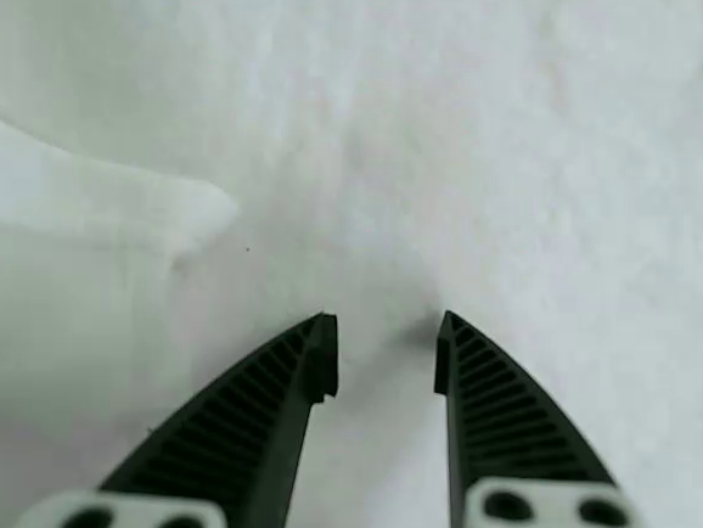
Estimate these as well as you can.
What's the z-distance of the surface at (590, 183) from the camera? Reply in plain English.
12.2 centimeters.
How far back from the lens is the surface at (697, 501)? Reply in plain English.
Close to 12.7 centimeters.
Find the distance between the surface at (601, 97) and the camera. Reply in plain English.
Close to 11.9 centimeters.
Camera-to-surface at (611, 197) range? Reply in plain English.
Approximately 12.2 centimeters.
